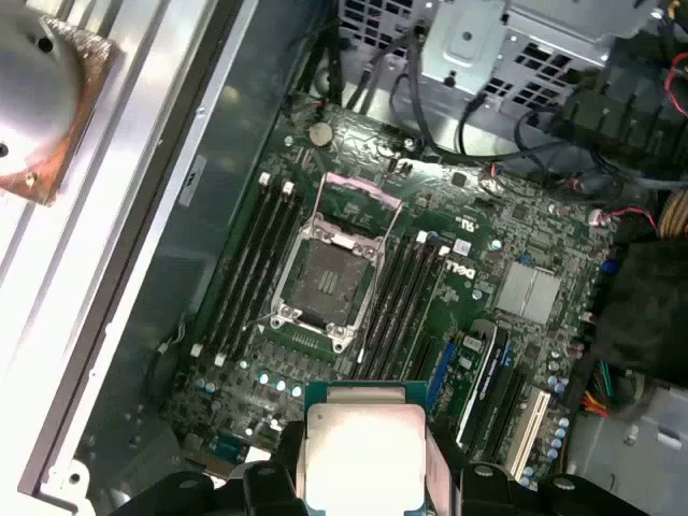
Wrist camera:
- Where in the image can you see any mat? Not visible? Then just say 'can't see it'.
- can't see it
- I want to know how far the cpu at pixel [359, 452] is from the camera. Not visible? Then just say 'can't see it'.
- about 15.2 cm
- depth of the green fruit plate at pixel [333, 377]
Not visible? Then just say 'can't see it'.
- can't see it
